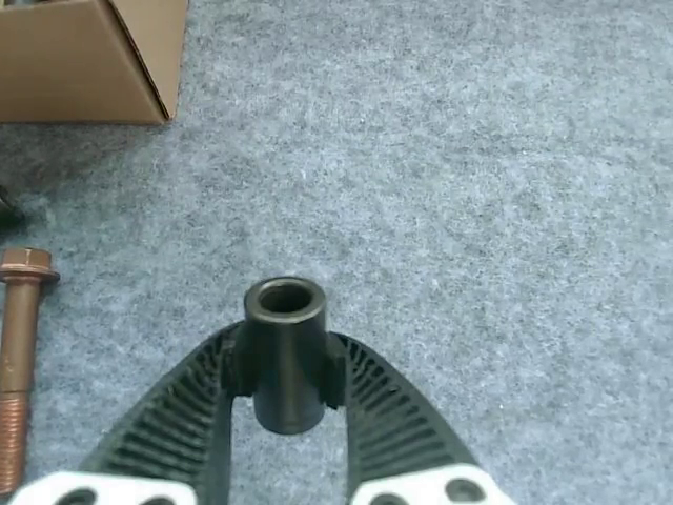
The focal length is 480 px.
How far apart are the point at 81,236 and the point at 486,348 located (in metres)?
0.145

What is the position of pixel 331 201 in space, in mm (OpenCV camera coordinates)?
(1, -15, 177)

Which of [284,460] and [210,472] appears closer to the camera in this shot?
[210,472]

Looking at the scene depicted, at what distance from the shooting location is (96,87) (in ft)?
0.536

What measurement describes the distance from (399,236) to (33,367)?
0.418ft

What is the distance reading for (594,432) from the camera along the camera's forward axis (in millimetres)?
153

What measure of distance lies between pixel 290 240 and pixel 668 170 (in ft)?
0.481

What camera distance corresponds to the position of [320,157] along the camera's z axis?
0.183m

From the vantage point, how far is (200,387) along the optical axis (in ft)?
0.321

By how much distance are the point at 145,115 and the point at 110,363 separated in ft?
0.295

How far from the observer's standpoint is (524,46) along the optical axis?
0.663 ft

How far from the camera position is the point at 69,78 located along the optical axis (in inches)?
6.24

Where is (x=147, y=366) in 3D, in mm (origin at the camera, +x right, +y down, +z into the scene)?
(-59, 40, 156)

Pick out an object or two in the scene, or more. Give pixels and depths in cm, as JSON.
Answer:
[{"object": "loose bolt", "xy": [19, 358], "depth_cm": 14.7}, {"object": "black sleeve", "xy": [285, 347], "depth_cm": 10.4}]

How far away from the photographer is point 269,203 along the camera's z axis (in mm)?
176

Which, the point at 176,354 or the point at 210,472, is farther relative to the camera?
the point at 176,354

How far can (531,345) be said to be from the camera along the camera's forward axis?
0.531 ft

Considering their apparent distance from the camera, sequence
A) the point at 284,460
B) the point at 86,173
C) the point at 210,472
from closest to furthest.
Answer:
the point at 210,472
the point at 284,460
the point at 86,173
